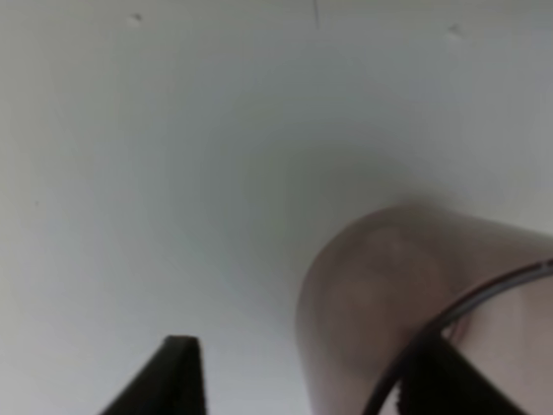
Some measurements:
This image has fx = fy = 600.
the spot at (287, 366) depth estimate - 18.1cm
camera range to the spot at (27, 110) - 16.8cm
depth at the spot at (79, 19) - 16.6cm
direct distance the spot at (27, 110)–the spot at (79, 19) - 2.9cm
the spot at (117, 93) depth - 16.9cm
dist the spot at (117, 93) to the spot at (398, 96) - 8.0cm
